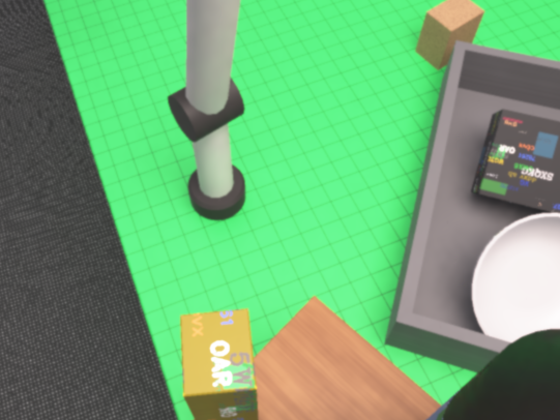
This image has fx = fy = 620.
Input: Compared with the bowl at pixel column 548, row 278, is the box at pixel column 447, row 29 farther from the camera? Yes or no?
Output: Yes
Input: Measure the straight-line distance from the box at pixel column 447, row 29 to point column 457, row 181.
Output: Approx. 0.206 meters
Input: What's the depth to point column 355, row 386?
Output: Approx. 0.520 meters
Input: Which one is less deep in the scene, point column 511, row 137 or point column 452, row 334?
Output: Point column 452, row 334
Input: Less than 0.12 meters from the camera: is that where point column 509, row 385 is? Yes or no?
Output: No
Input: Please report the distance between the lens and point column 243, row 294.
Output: Approx. 0.720 meters
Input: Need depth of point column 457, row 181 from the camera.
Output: Approx. 0.797 meters
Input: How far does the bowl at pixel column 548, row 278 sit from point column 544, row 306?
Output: Approx. 0.031 meters
